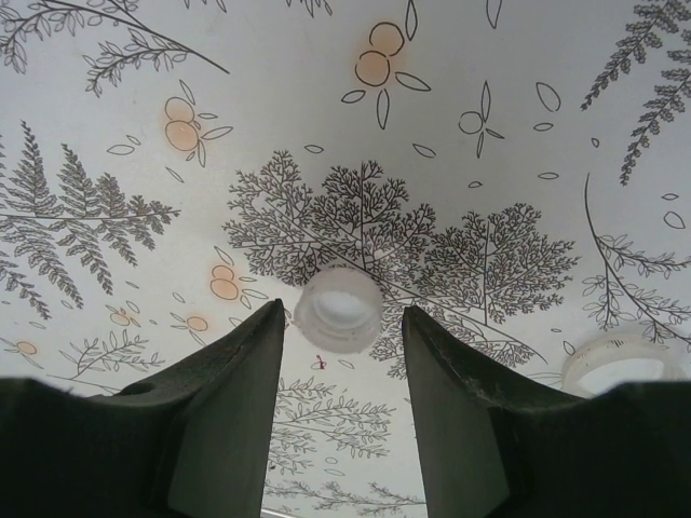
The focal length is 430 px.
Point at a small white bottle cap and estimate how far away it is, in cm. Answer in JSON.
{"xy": [339, 304], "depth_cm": 15.0}
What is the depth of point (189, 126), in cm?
12.9
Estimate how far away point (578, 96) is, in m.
0.114
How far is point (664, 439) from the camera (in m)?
0.032
